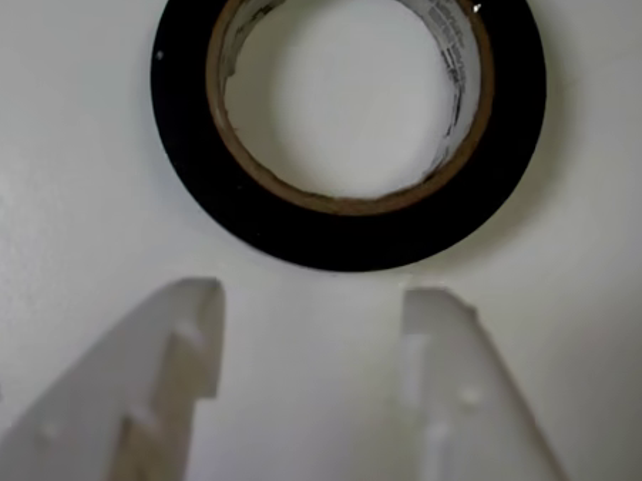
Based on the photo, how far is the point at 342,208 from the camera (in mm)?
170

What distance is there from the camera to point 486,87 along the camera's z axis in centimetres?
16.8

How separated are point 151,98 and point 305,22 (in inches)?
3.66

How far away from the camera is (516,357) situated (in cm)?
18.2

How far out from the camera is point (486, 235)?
18.3cm

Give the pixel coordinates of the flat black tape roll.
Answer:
(352,78)

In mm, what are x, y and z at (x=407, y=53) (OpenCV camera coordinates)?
(49, -105, 189)

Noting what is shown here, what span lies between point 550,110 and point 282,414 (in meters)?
0.216

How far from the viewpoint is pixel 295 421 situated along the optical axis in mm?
184

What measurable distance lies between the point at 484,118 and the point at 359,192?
0.241 feet

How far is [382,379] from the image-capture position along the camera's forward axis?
0.183 metres

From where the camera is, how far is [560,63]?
18.2 centimetres

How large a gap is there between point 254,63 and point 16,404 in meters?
0.213

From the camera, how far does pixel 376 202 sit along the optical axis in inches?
6.69

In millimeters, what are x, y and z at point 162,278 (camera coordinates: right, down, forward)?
(-80, 19, 187)
